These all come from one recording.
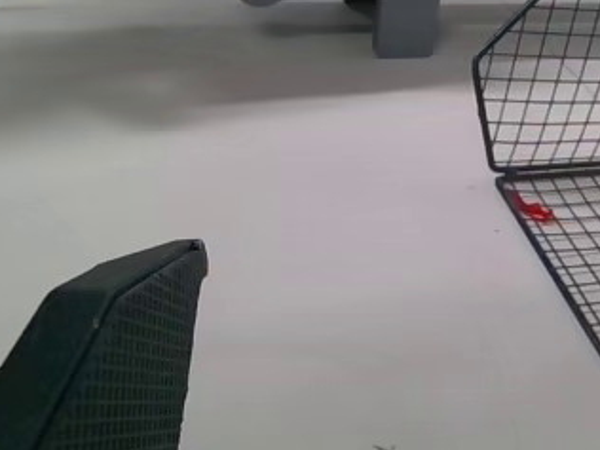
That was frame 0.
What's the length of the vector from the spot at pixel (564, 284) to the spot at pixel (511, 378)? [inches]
3 inches
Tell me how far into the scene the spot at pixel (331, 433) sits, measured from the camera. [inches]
10 inches
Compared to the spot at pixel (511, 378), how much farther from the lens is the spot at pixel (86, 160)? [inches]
5 inches
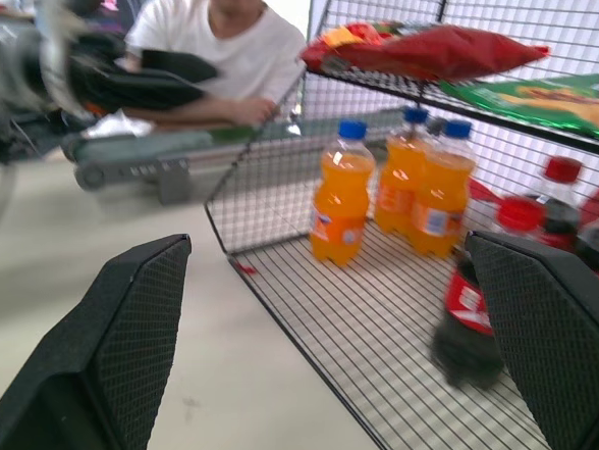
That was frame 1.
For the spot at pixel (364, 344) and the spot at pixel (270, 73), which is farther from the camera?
the spot at pixel (270, 73)
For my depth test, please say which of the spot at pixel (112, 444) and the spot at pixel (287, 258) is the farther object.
the spot at pixel (287, 258)
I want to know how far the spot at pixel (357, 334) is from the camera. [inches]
14 inches
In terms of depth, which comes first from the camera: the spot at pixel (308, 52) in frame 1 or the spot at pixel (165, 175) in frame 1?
the spot at pixel (308, 52) in frame 1
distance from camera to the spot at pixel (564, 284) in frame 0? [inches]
13 inches
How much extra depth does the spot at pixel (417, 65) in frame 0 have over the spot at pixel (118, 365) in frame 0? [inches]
17 inches
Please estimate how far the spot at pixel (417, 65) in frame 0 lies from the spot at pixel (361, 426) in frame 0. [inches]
13 inches
